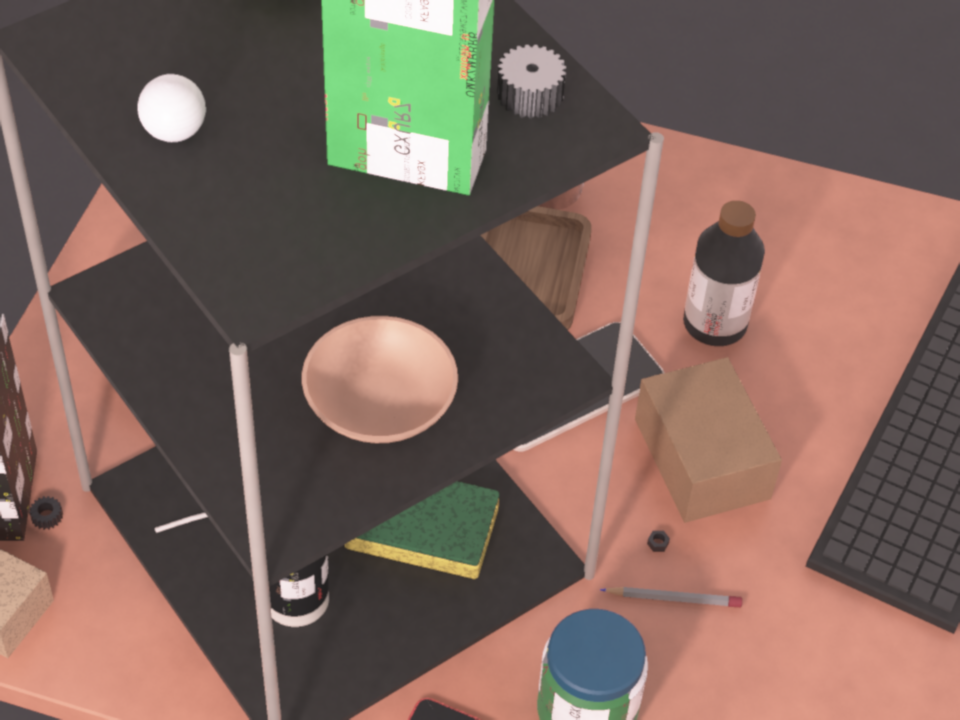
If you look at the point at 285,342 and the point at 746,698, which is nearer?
the point at 285,342

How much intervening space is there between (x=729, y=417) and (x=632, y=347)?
0.142 metres

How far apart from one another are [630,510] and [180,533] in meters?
0.374

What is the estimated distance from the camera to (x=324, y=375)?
1.370 m

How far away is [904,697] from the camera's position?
1534mm

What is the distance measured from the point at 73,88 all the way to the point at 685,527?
0.673 m

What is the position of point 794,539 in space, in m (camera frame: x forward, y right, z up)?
(1.622, 0.262, -0.150)

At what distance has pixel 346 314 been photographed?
1.420 meters

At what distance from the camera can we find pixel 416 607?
61.39 inches

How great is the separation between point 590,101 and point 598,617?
43.4 centimetres

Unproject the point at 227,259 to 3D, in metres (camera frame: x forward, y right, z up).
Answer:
(1.120, -0.145, 0.058)

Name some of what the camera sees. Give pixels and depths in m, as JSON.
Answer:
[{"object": "sponge", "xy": [438, 531], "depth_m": 1.574}, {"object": "gear", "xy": [531, 81], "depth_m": 1.186}]

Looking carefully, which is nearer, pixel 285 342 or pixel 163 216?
pixel 163 216

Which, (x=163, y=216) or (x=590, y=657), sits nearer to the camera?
(x=163, y=216)

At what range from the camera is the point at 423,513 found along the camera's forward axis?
1584 millimetres

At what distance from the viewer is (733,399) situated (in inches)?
64.36

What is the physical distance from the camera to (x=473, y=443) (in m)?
1.353

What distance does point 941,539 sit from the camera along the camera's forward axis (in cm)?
160.7
